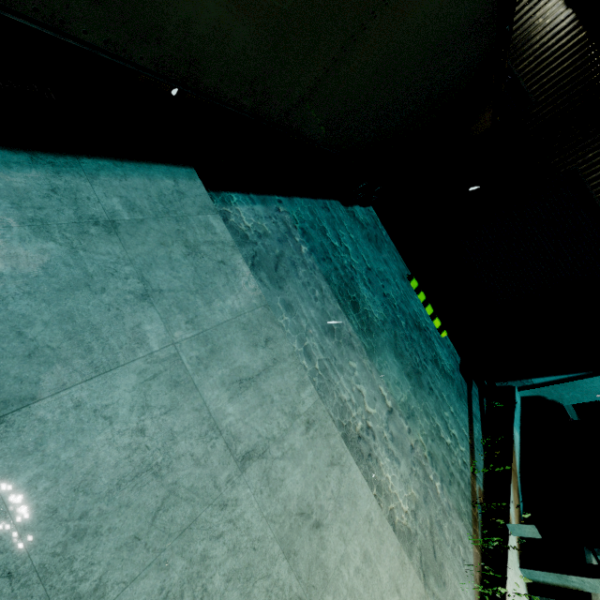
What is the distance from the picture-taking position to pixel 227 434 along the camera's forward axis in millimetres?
2604

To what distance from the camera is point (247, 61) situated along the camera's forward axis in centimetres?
258

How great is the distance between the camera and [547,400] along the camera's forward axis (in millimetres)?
9406

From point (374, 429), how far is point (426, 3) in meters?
5.39

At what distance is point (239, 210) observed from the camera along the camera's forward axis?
4828mm

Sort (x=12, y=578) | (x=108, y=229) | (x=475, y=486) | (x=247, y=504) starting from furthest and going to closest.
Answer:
(x=475, y=486)
(x=108, y=229)
(x=247, y=504)
(x=12, y=578)

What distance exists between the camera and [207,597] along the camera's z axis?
205 cm

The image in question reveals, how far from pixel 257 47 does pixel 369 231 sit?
685 cm

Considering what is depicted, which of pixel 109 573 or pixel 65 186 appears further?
pixel 65 186

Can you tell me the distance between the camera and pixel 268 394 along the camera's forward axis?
3.06 meters

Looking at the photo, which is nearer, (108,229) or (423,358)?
(108,229)

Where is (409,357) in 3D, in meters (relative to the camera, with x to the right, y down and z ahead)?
(2.55, 1.34, 6.99)

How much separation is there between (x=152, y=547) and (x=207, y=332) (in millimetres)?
1601

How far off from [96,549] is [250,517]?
1085 millimetres

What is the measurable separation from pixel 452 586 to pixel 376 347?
377 centimetres

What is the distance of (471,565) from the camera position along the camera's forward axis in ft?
16.7

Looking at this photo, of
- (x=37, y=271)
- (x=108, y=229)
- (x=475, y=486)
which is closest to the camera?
(x=37, y=271)

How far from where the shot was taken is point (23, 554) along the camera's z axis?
5.26 feet

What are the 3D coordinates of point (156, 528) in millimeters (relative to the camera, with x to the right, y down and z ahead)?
(-968, 1535, 2018)

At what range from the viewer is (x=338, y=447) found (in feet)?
11.1

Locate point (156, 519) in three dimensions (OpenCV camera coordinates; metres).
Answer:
(-0.98, 1.49, 2.04)

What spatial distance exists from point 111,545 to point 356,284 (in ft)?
18.8

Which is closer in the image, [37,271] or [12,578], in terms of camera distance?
[12,578]
